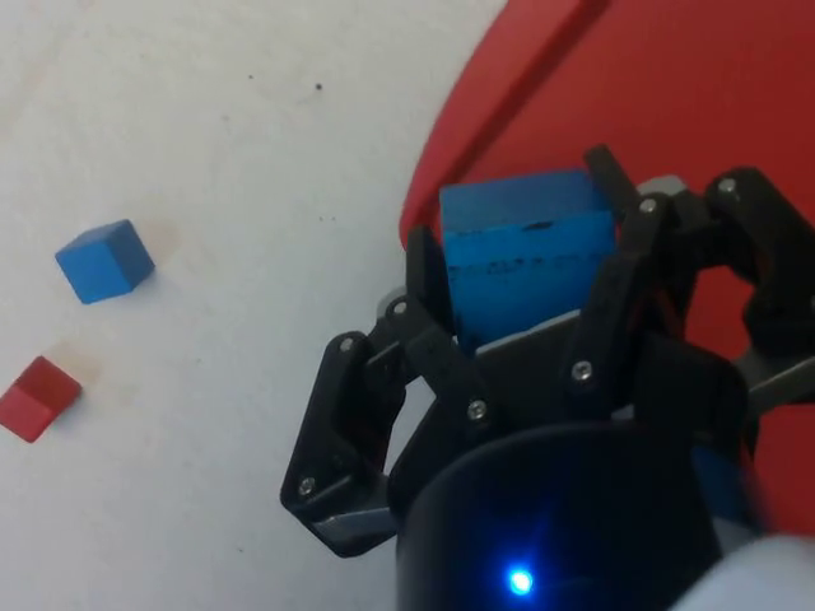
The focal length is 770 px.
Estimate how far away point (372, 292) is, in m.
0.400
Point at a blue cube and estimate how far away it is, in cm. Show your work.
Position in the image: (103, 260)
Edges: (69, 282), (142, 243)
Size in pixels = sqrt((142 - 69)**2 + (282 - 243)**2) = 83 px
True size ~ 3.9 cm
Distance from the camera = focal length * true size / size in pixels = 770 * 3.9 / 83 = 36.2 cm
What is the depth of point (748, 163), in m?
0.354
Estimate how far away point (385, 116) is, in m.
0.359
